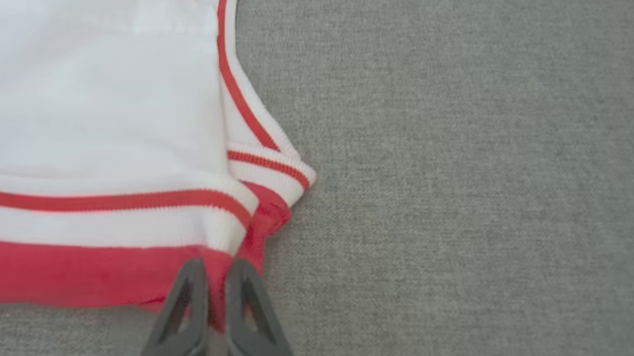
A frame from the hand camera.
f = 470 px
Query: What's the distance between the white sleeve at (25, 74) and the point at (560, 321)?
Result: 0.174 meters
Query: What's the distance between the point at (200, 15) and the point at (526, 313)?
Result: 0.146 meters
Query: What's the distance between the point at (419, 167) and the point at (615, 160)?
Result: 0.061 meters
Query: What's the distance between the point at (341, 181) and the point at (17, 257)?
Result: 0.095 meters
Query: At what distance from the camera does the point at (560, 321) appear?
Result: 0.128 meters
